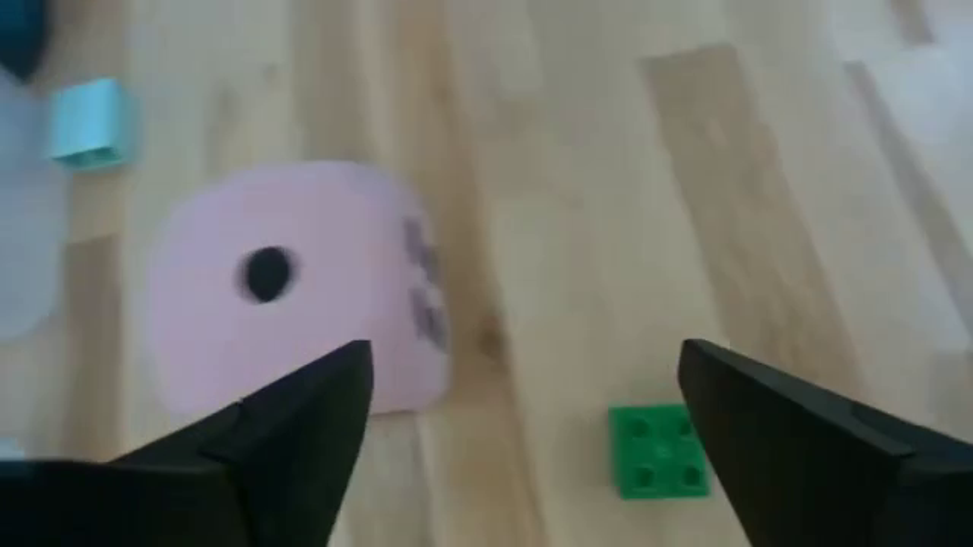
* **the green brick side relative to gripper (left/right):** right
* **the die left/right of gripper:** left
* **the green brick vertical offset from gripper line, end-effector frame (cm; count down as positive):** 6.0
